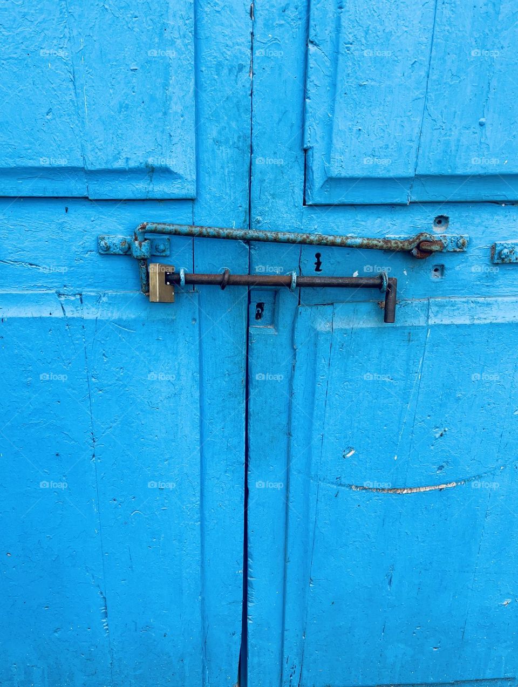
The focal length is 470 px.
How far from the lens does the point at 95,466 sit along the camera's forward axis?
42.3 inches

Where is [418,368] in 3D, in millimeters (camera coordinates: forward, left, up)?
(1032, -353, -56)

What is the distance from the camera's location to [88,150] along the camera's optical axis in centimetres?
90

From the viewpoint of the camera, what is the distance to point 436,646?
122cm

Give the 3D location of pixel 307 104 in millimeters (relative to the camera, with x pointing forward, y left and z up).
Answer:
(895, -94, 458)

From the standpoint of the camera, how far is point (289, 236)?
0.89 meters

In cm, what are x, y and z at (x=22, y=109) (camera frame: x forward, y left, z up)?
(89, 45, 44)

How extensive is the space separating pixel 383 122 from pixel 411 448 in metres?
0.70

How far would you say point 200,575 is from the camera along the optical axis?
3.79ft

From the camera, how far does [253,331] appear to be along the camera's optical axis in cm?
102

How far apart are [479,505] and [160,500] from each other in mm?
762

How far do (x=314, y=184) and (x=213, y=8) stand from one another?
0.36 m

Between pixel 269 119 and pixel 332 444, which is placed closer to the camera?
pixel 269 119

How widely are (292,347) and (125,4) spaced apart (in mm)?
718

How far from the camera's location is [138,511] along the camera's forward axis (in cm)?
110

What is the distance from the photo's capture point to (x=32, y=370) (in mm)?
1019

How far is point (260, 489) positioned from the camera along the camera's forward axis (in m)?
1.12

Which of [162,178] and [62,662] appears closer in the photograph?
[162,178]

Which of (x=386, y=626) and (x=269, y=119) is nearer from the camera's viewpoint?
(x=269, y=119)

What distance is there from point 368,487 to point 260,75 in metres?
0.91

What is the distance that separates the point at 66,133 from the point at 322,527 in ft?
3.35
